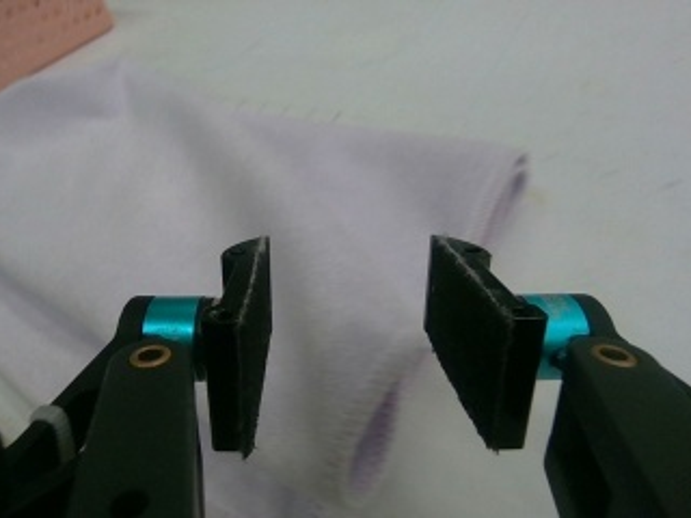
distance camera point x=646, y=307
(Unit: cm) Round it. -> 17 cm
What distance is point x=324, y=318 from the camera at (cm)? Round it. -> 15 cm
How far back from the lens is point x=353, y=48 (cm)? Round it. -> 36 cm
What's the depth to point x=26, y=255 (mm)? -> 203 mm
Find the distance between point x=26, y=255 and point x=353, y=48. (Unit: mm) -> 271 mm
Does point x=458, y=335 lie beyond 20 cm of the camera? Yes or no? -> No
